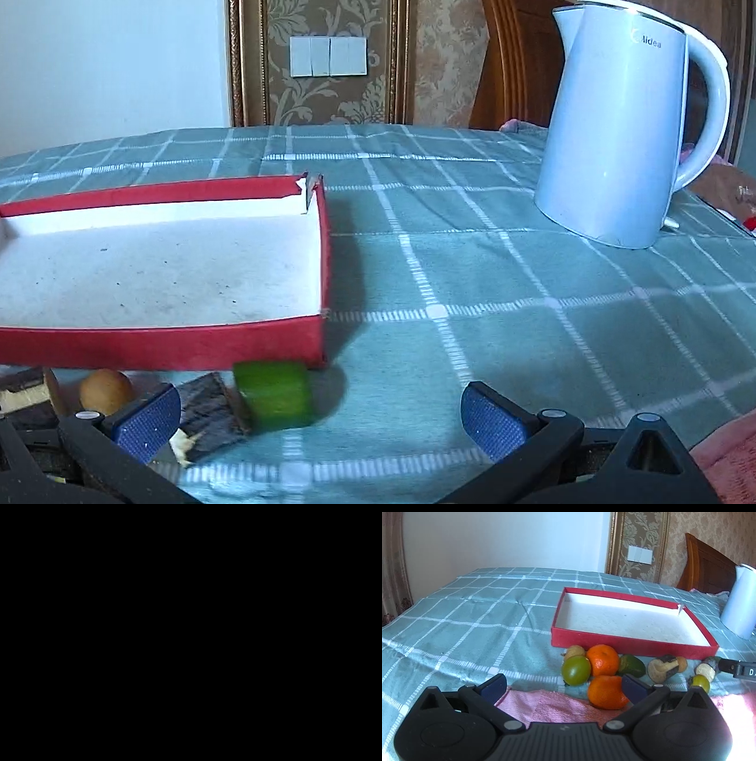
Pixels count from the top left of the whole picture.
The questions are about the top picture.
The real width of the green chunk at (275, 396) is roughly 2.9 centimetres.
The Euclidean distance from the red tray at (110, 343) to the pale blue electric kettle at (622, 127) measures 42.6 centimetres.
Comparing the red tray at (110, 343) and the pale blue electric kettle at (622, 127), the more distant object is the pale blue electric kettle.
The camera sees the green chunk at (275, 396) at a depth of 17.7 centimetres.
